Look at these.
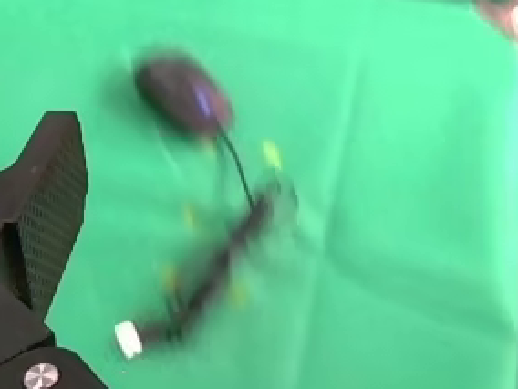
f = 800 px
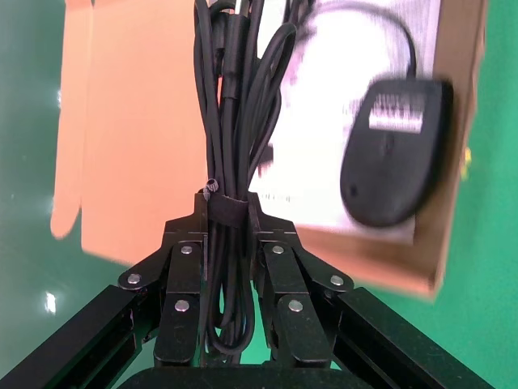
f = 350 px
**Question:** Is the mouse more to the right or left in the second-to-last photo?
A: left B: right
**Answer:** A: left

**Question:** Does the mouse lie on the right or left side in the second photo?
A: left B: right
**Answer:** B: right

